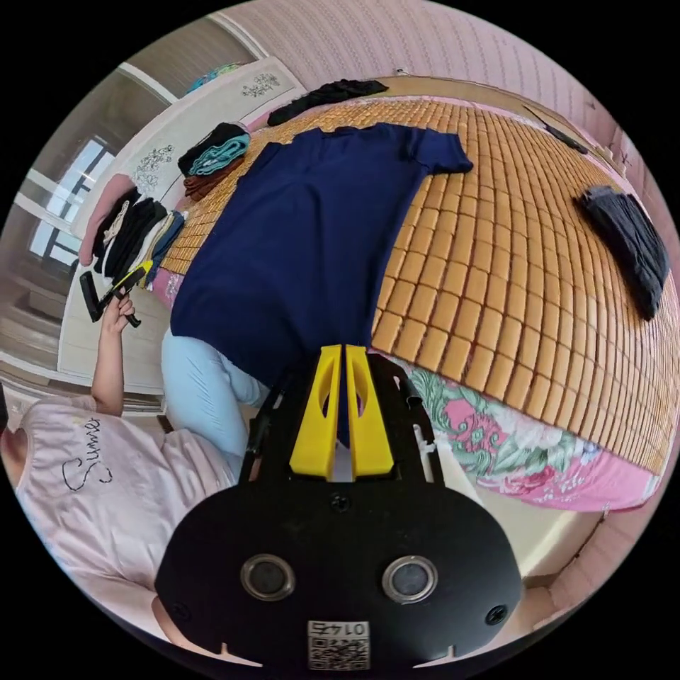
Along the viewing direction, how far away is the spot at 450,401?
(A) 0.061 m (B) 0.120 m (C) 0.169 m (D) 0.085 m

(C)

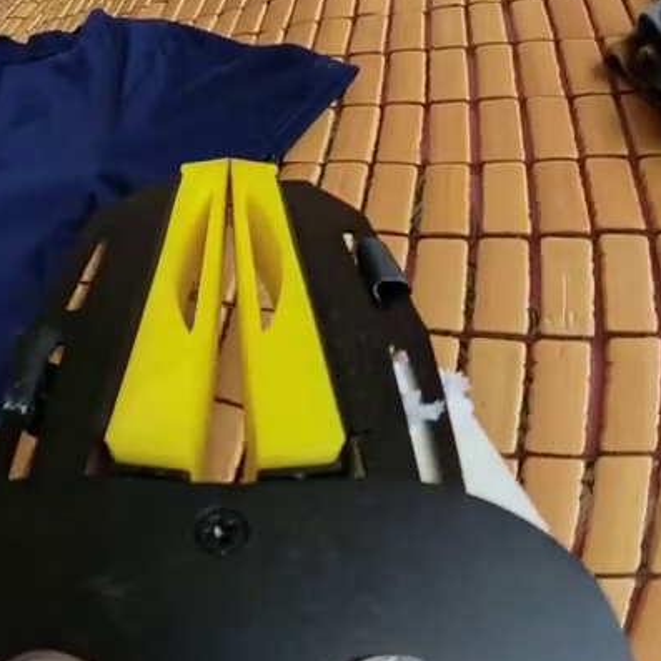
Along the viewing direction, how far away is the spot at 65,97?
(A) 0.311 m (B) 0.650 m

(A)

